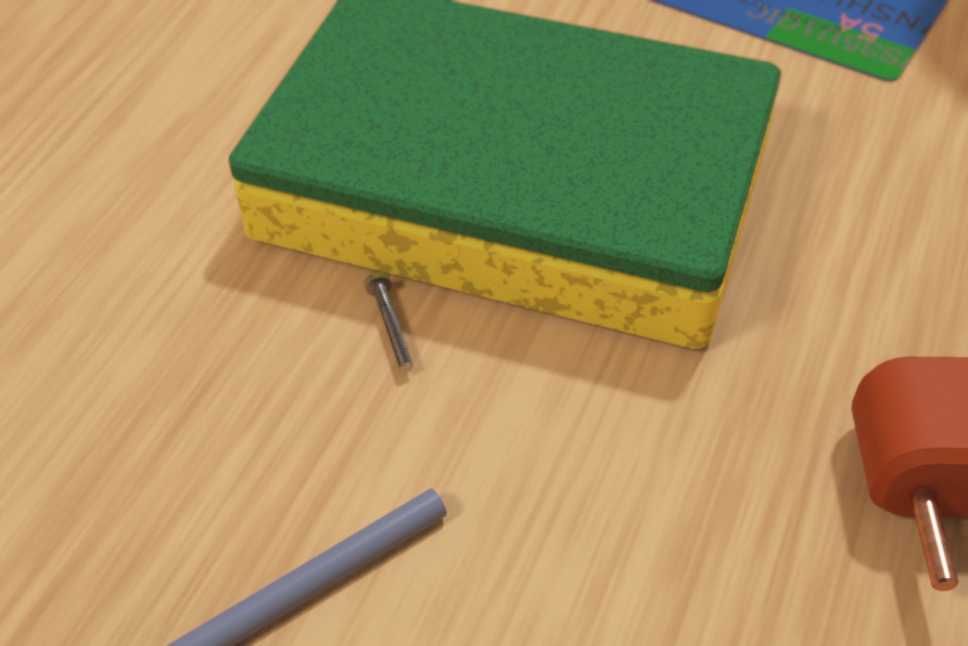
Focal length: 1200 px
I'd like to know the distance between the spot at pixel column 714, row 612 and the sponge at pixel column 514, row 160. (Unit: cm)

10 cm

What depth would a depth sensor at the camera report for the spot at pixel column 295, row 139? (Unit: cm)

25 cm

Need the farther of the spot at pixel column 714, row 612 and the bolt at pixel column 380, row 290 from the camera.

the bolt at pixel column 380, row 290

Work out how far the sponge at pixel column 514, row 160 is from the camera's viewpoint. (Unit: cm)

25 cm

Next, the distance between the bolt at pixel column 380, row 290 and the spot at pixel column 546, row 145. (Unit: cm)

5 cm

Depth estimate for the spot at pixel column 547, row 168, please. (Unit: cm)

25 cm

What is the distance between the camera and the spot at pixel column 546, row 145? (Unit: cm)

25 cm

